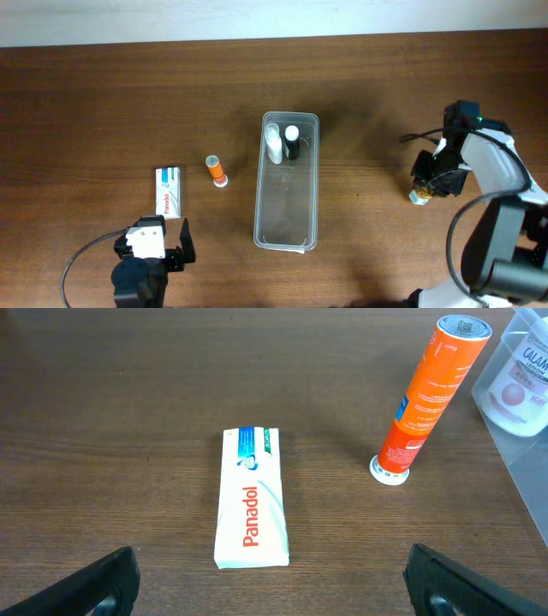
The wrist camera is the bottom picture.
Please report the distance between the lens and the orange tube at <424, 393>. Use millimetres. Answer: 177
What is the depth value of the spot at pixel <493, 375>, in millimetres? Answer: 285
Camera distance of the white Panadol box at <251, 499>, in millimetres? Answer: 212
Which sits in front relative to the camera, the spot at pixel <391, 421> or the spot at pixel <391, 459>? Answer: spot at pixel <391, 459>
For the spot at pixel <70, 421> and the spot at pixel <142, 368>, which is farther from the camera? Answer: spot at pixel <142, 368>
